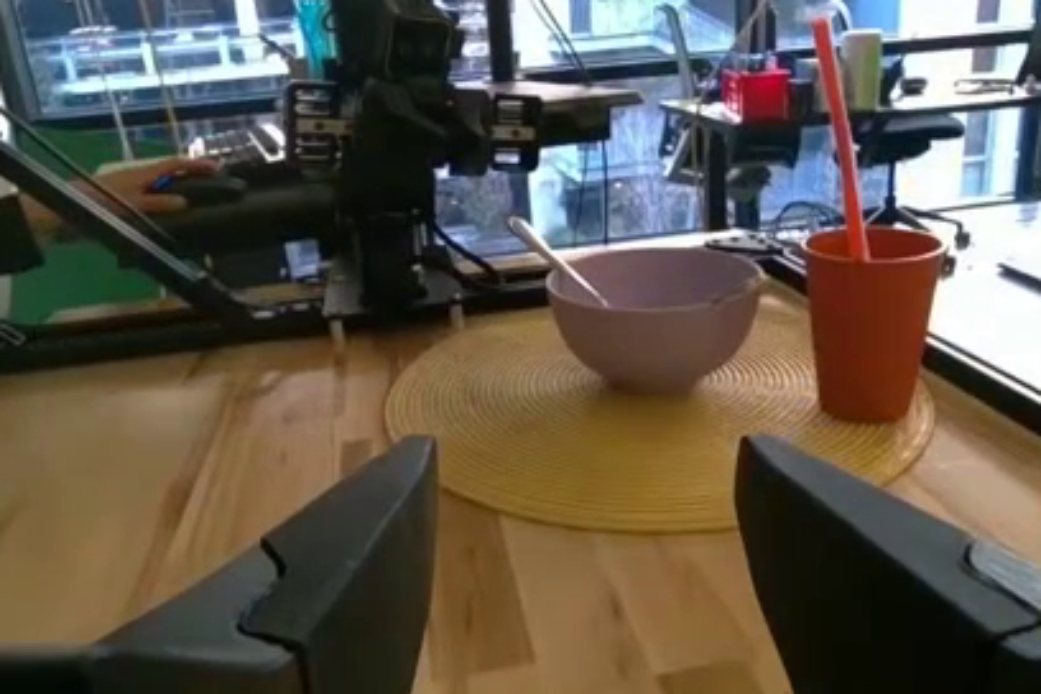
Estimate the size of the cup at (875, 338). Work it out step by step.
Physical size ≈ 12.5 cm
Edge pixels: (875, 228), (875, 422)
Size in the image = 422 − 228 = 194 px
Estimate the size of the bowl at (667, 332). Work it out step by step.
Physical size ≈ 12.6 cm
Edge pixels: (554, 320), (751, 320)
Size in the image = 751 − 554 = 197 px
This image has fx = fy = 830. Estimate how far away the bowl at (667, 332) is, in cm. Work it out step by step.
Distance = focal length × physical size / size in the image = 830 × 12.6 / 197 = 53.1 cm
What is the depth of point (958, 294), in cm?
304.6
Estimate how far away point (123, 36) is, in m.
3.235
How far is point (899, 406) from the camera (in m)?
0.500
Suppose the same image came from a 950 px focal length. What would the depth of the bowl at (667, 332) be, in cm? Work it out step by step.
Distance = focal length × physical size / size in the image = 950 × 12.6 / 197 = 60.8 cm
